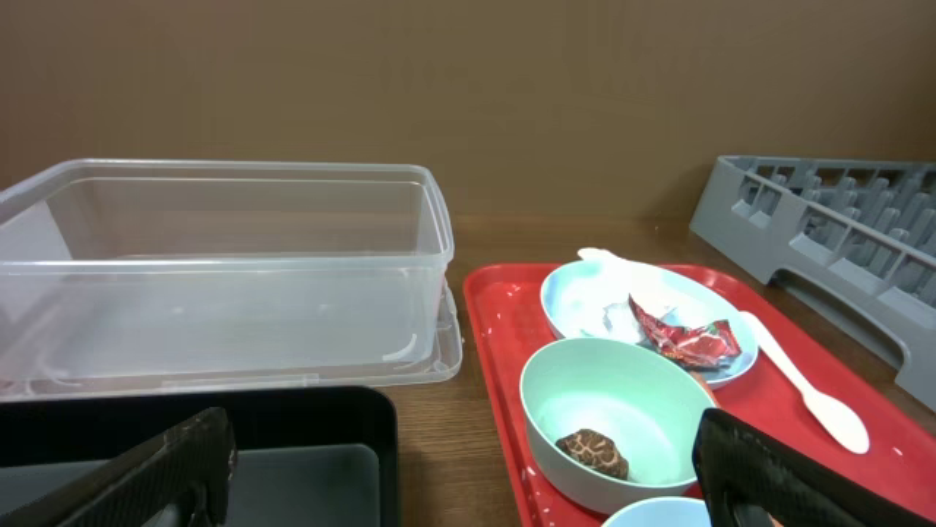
As viewed from the wrist camera, by how much is the red tray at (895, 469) above or below the gripper's line?
(A) 7 inches up
(B) 7 inches down
B
Is the red tray rightward of where the gripper currently is?
(A) Yes
(B) No
A
Along the direction of approach, how far does the red tray lie ahead of the tips?
(A) 9 inches
(B) 19 inches
(C) 13 inches
(D) 6 inches
D
